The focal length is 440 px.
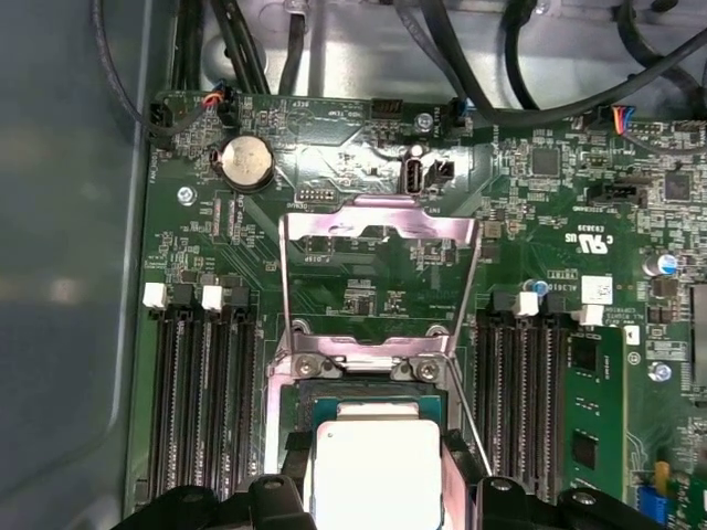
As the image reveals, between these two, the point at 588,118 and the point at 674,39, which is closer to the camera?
the point at 588,118

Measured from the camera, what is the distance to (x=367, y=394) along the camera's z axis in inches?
6.05

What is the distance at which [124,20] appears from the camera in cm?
15.5

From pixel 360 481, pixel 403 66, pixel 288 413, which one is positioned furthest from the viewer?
pixel 403 66

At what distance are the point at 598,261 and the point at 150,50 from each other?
20.3 cm

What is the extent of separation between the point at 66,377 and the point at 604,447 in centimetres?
17.7

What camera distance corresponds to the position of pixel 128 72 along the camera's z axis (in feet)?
0.524

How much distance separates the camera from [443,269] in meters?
0.177

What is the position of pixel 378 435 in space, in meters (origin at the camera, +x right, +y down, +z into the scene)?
(0.009, 0.054, 0.144)

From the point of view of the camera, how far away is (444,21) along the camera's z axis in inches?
5.11

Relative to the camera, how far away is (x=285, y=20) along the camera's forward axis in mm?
199

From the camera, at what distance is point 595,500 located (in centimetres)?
10.1

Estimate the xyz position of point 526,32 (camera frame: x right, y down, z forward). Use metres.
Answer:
(0.081, -0.110, 0.201)

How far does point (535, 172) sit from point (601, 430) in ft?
0.333

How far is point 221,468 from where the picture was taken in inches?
6.53

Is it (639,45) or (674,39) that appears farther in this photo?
(674,39)

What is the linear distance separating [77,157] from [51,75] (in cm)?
2.4
